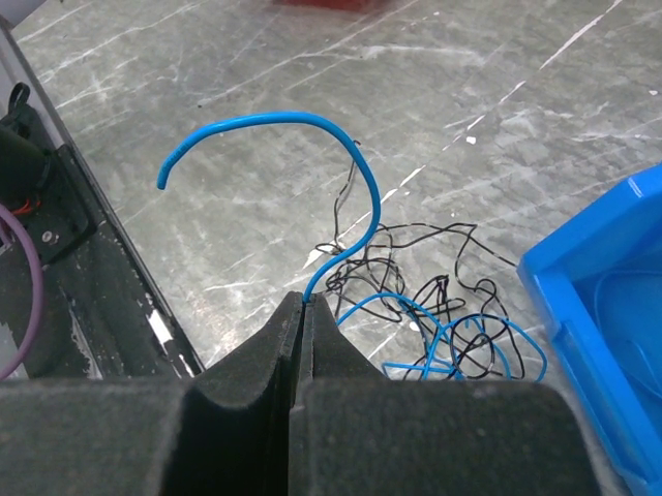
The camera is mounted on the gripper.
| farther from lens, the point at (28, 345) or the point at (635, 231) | point at (28, 345) |
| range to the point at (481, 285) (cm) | 29.2 |
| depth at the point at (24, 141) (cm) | 39.4 |
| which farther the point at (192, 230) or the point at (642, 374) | point at (192, 230) |
